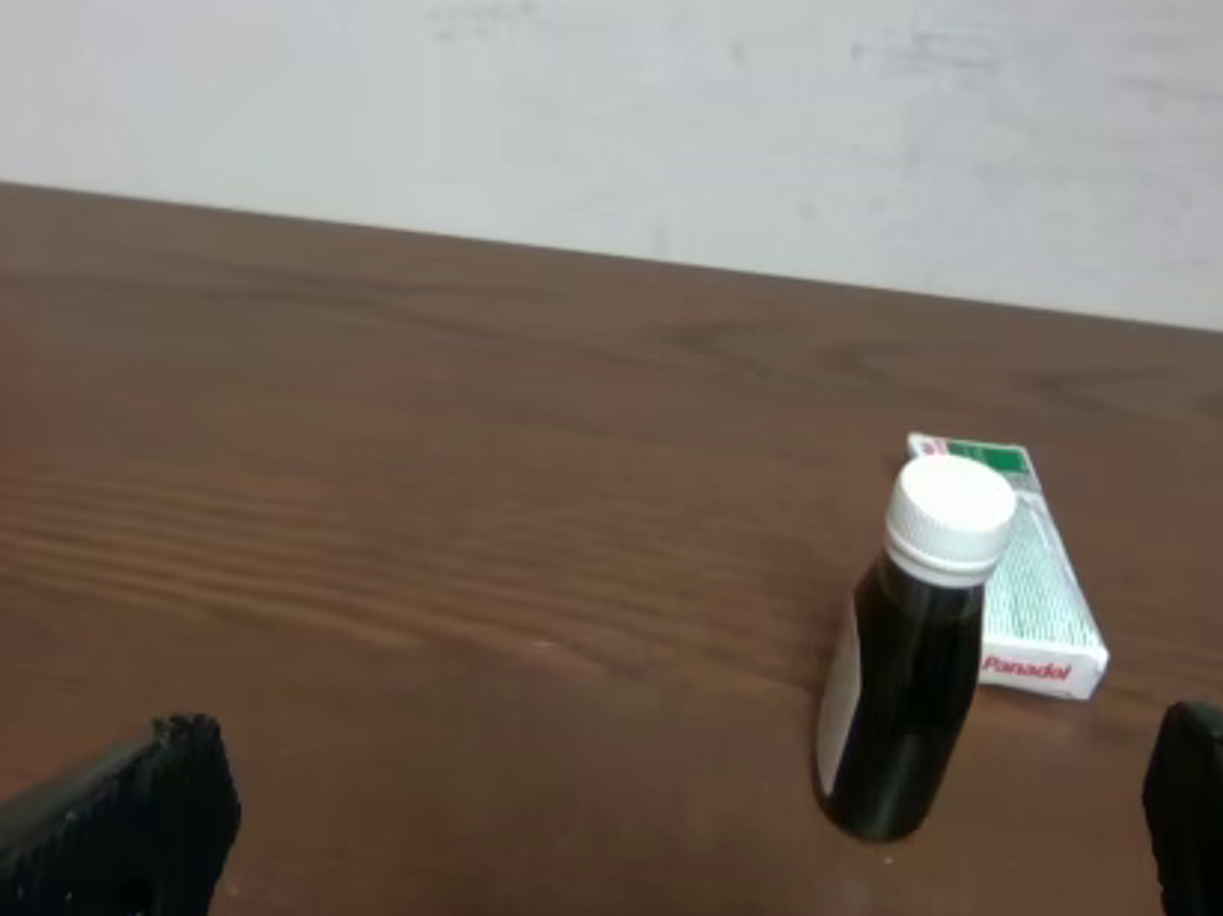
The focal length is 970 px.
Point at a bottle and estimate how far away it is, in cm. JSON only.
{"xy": [903, 682], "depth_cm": 25.0}
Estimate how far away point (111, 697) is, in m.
0.299
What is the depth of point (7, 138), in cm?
62.9
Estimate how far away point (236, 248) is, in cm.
59.0
